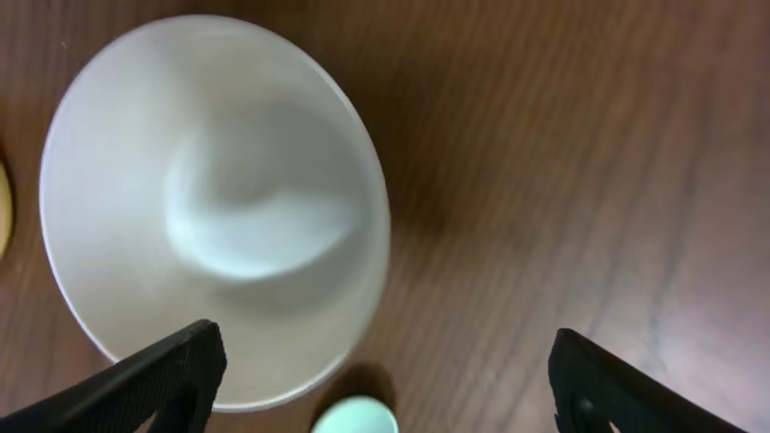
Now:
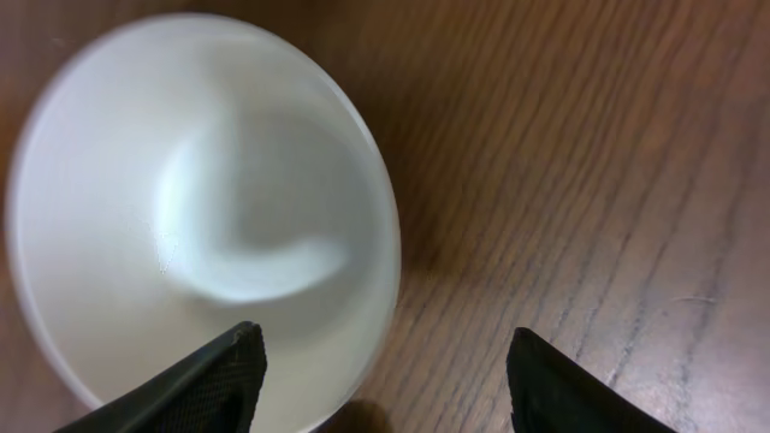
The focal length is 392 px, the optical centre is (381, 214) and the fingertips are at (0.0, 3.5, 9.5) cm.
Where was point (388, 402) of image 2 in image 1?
[390, 363]
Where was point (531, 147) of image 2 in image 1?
[509, 121]
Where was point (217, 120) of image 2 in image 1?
[215, 114]
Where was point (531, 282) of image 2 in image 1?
[513, 246]
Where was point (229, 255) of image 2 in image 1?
[234, 237]
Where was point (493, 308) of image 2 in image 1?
[482, 272]
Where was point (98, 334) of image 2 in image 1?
[124, 314]
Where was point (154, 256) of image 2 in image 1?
[168, 244]
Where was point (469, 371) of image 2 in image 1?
[461, 330]
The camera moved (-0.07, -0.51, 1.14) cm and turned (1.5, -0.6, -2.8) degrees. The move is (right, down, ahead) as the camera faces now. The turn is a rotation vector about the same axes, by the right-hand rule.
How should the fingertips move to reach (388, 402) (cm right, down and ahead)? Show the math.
Same point in image 1: (390, 363)
Lens distortion: small
Without the rotation = (390, 363) rotated by (-1.5, 0.6, 2.8) degrees = (387, 375)
Disparity in y = 375 − 402 = -27 px
Pixels from centre = 375 − 214 = 161 px
Depth = (focal length × move down − pixels from centre × move ahead) ÷ disparity = (392 × (-0.51) − 161 × 1.14) ÷ (-27) = (-199.92 − 183.54) ÷ (-27) = -383.46 ÷ (-27) = 14.2 cm
Right of the camera = (x − centre x) × depth ÷ focal length = (388 − 381) × 14.2 ÷ 392 = 0.3 cm
Down from the camera = (y − centre y) × depth ÷ focal length = (402 − 214) × 14.2 ÷ 392 = 6.8 cm
From the fingertips = (right, down, depth) − fingertips = (0.3, 6.8, 14.2) − (0.0, 3.5, 9.5) = (0.3, 3.3, 4.7) cm
If I closed now, would that point be between the fingertips? no
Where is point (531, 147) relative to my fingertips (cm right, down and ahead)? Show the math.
Same point in image 1: (509, 121)
Lens distortion: small
Without the rotation = (509, 121) rotated by (-1.5, 0.6, 2.8) degrees = (517, 138)
Disparity in x = 517 − 531 = -14 px
Pixels from centre = 517 − 381 = 136 px
Depth = (focal length × move right − pixels from centre × move ahead) ÷ disparity = (392 × (-0.07) − 136 × 1.14) ÷ (-14) = (-27.44 − 155.04) ÷ (-14) = -182.48 ÷ (-14) = 13.0 cm
Right of the camera = (x − centre x) × depth ÷ focal length = (531 − 381) × 13.0 ÷ 392 = 5.0 cm
Down from the camera = (y − centre y) × depth ÷ focal length = (147 − 214) × 13.0 ÷ 392 = -2.2 cm
From the fingertips = (right, down, depth) − fingertips = (5.0, -2.2, 13.0) − (0.0, 3.5, 9.5) = (5.0, -5.7, 3.5) cm
If I closed now, would that point be between the fingertips? no
